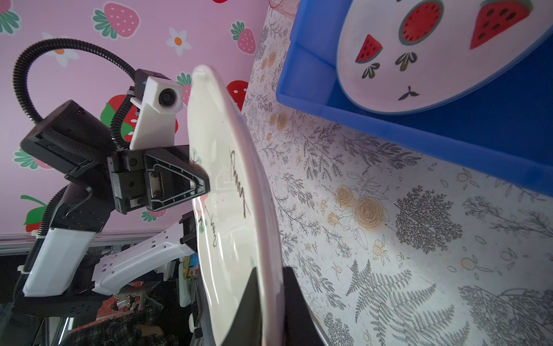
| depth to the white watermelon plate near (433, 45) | 18.5 centimeters |
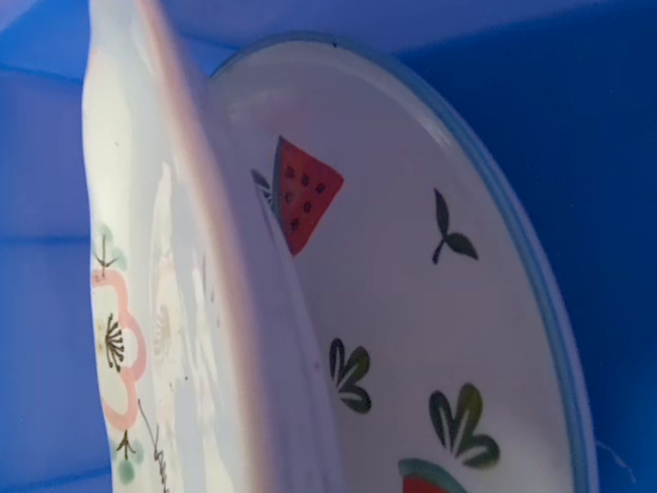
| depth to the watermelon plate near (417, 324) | 14.3 centimeters |
